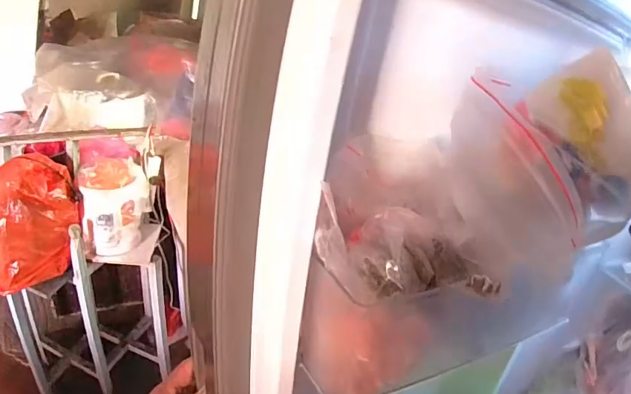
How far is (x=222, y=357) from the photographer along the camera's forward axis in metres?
0.302

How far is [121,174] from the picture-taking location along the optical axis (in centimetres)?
140.4

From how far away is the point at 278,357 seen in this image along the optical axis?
10.99 inches

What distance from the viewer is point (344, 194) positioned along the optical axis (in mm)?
282

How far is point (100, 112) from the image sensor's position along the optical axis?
179.1 cm

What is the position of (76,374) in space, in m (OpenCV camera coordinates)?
(-1.542, 1.048, 2.405)

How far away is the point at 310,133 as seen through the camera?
218 millimetres

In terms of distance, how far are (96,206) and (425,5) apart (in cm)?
137.9

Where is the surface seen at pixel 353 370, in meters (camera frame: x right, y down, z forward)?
(0.020, 0.101, 0.254)

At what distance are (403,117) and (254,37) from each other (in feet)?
0.474

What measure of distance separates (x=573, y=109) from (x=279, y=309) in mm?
224

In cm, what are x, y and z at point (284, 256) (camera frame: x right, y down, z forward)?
(-1.7, 3.3, 25.1)

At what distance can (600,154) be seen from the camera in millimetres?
255

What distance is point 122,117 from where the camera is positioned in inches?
69.57

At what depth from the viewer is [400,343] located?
257 millimetres
